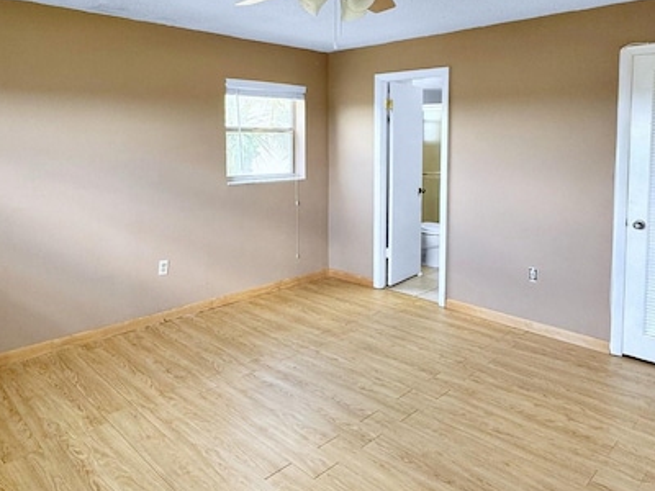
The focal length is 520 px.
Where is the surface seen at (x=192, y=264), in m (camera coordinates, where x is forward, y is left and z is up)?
(4.36, 1.15, -0.16)

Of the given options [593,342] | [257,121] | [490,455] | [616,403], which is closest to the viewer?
[490,455]

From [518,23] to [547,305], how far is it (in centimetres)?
210

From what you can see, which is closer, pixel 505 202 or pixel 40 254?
pixel 40 254

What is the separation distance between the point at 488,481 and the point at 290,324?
7.16 feet

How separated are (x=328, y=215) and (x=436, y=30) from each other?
2113 millimetres

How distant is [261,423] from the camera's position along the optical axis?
2757 millimetres

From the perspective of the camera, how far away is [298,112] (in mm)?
5159

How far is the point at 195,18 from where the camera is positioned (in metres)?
3.73

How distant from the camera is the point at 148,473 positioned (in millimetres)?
2300

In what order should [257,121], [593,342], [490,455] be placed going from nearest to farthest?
[490,455] < [593,342] < [257,121]

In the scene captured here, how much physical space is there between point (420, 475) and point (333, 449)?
426mm

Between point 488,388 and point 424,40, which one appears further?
point 424,40

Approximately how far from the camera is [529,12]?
3670mm

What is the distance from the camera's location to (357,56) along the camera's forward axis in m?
5.06

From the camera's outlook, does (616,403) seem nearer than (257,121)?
Yes

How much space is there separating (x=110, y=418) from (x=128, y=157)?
1.94 metres

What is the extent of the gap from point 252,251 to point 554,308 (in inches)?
101

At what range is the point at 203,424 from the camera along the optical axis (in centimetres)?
271

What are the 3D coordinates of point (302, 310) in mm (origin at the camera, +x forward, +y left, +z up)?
(4588, 233, -565)

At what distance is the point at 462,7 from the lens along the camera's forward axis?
3.49 m

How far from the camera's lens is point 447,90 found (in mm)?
4365

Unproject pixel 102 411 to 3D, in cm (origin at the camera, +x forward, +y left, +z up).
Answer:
(282, 124, -91)
